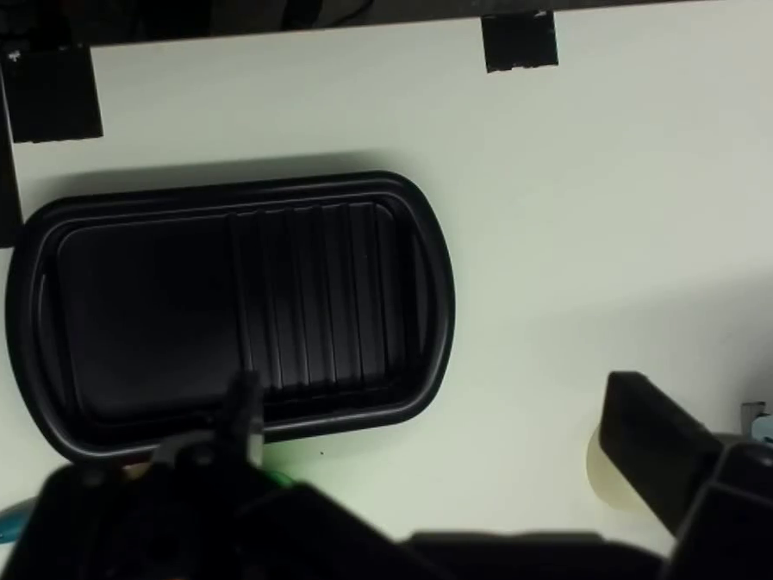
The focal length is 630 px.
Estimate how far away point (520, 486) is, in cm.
44.1
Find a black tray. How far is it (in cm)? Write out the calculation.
Position in the image: (280, 278)
Endpoints: (7, 337), (453, 300)
Size in pixels = √((453 − 7)² + (337 − 300)²) = 448 px
Physical size ≈ 26.3 cm
Distance from the camera = focal length × physical size ÷ size in pixels = 630 × 26.3 ÷ 448 = 37.0 cm
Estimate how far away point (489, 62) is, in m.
0.400
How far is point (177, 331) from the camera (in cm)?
38.4
